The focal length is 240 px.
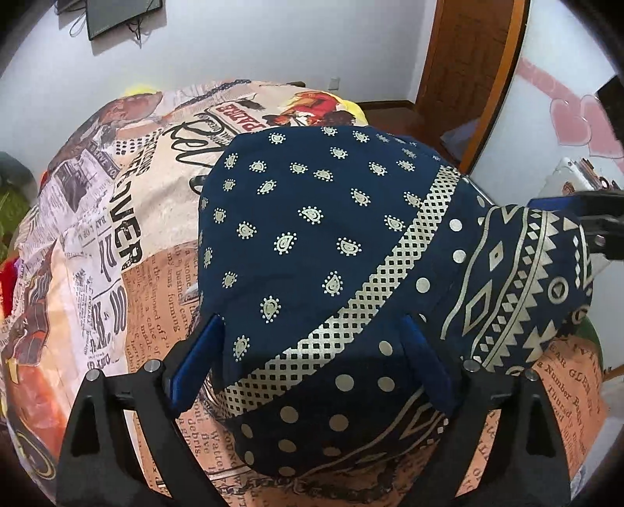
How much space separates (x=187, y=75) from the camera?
90.2 centimetres

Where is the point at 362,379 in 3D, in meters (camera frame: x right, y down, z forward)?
(0.021, 0.055, 0.090)

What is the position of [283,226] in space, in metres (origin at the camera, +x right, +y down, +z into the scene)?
(-0.015, -0.012, 0.119)

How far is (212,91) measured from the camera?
1.480 feet

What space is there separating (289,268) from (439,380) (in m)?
0.080

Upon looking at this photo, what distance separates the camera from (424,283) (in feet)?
0.370

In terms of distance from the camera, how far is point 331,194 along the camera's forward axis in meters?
0.125

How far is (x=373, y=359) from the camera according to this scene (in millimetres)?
94

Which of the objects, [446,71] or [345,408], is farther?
[446,71]

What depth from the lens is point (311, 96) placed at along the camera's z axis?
0.415 m

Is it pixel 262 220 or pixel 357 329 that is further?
pixel 262 220

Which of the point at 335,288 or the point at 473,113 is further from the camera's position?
the point at 473,113

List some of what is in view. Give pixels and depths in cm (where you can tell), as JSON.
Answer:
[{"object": "newspaper-print bedspread", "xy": [117, 250], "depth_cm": 22.9}, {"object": "wooden door", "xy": [468, 70]}]

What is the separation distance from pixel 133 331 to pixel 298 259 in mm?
211

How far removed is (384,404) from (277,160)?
0.462 feet

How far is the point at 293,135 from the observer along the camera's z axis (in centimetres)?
14.3

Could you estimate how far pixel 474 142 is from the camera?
36.25 inches

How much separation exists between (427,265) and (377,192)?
0.048 m
